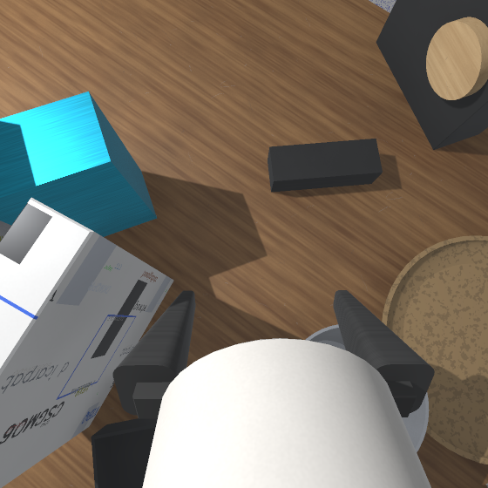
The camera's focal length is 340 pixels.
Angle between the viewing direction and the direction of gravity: 13°
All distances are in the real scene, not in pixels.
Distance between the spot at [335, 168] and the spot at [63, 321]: 20.1 centimeters
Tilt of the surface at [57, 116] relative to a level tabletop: 0°
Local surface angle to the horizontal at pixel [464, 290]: 0°
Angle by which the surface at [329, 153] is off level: 0°
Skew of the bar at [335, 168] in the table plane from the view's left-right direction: 5°
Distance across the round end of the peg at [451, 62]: 4.7 centimeters
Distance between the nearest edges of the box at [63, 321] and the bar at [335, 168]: 10.1 centimeters
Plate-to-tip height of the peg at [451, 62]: 0.9 centimeters
